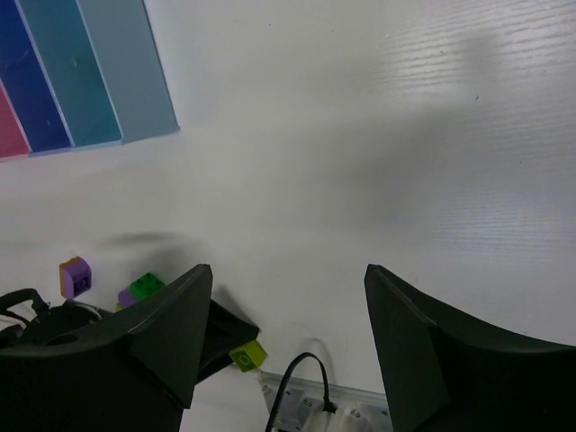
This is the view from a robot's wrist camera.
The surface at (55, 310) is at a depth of 272 millimetres.
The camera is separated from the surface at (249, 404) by 491 millimetres.
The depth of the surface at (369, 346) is 369 millimetres.
